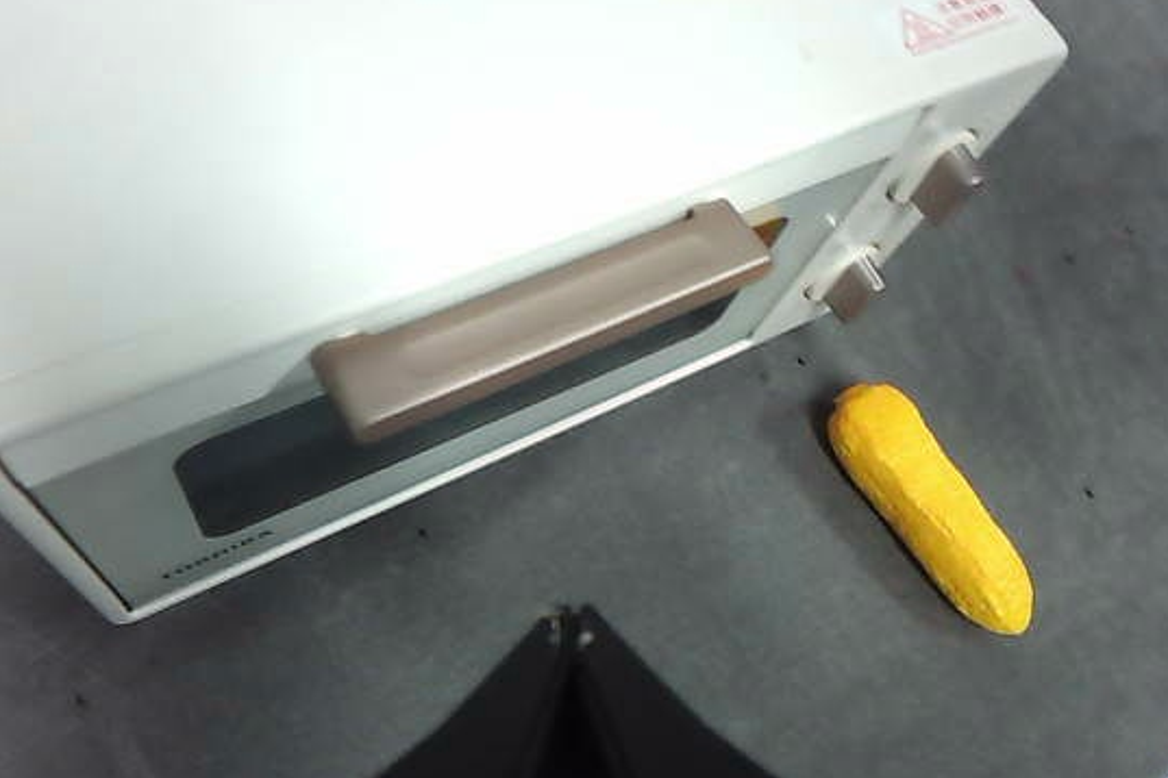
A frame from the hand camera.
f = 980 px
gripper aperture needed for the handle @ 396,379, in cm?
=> about 2.5 centimeters
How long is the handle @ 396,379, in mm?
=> about 132 millimeters
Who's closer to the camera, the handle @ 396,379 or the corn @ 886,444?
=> the handle
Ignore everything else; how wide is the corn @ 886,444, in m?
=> about 0.039 meters
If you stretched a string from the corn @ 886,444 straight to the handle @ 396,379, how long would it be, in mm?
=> about 288 millimeters
